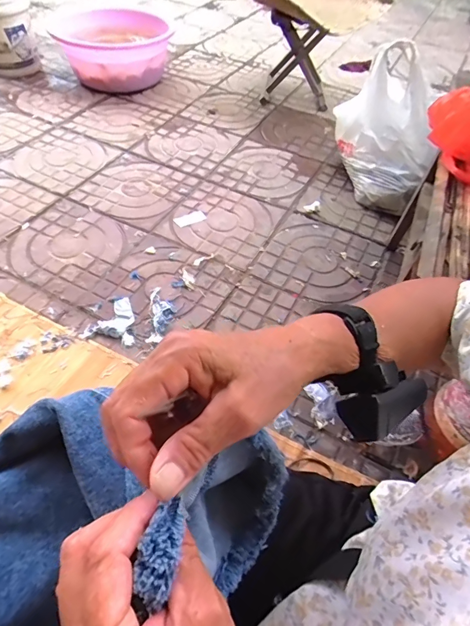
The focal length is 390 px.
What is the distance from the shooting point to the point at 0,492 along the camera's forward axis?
0.29 m

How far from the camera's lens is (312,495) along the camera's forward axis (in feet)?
1.25

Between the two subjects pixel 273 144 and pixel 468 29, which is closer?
pixel 273 144

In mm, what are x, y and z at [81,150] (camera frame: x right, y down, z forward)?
(-521, -549, 1316)

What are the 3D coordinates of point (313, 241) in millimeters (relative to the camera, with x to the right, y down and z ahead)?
(213, -193, 1054)

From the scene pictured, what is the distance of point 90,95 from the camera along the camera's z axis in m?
1.55

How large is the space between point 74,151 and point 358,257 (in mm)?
999

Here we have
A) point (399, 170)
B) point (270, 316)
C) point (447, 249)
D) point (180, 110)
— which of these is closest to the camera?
point (447, 249)

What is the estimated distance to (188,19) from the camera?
2.20 m

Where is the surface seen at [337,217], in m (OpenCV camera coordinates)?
(0.292, -0.270, 1.104)

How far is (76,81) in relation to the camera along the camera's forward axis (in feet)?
5.34

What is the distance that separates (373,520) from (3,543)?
0.31 meters

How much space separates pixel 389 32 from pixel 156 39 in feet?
3.12

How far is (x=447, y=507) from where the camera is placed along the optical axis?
24.8 cm

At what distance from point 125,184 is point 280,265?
1.866 ft

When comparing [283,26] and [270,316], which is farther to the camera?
[283,26]

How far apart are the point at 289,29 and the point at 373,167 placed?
69.8 centimetres

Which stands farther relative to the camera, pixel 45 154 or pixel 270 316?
pixel 45 154

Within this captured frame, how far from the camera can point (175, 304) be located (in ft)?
3.03

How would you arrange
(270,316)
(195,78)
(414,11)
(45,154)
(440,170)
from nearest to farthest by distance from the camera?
(440,170) → (270,316) → (45,154) → (195,78) → (414,11)

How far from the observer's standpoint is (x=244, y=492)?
338 mm

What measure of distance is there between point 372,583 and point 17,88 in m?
1.99

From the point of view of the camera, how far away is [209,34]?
199.4 centimetres
